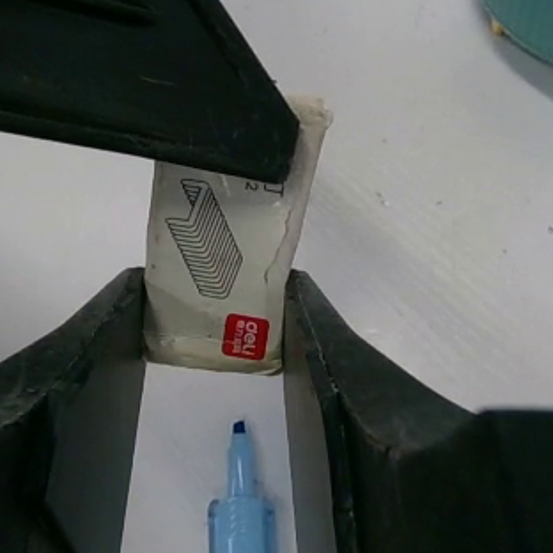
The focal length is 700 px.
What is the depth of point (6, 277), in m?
0.358
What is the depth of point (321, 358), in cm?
9.4
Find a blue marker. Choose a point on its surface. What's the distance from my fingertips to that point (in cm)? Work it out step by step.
Where the fingertips would meet: pixel (213, 288), depth ~ 14.9 cm
Blue marker: pixel (243, 532), depth ~ 27.2 cm
Forward = object depth - fingertip depth = 27.2 - 14.9 = 12.3 cm
Right of the fingertips ~ 0.7 cm
Down from the fingertips ~ 11.2 cm
Straight-line distance = sqrt(forward**2 + right**2 + down**2) = sqrt(12.3**2 + 0.7**2 + 11.2**2) = 16.6 cm
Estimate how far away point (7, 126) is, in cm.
11.3
